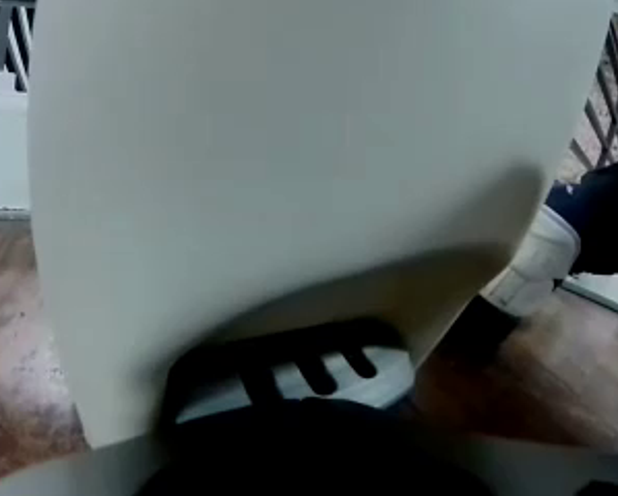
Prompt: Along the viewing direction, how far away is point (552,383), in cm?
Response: Estimated at 21.3 centimetres.

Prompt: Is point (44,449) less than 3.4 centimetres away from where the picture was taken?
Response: No.

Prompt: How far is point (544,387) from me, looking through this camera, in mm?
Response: 207 millimetres.

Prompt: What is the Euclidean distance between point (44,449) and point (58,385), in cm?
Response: roughly 3.0 centimetres

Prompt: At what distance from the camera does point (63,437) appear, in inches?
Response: Point (63,437) sits about 3.5 inches away.

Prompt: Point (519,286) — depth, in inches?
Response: Roughly 8.4 inches.

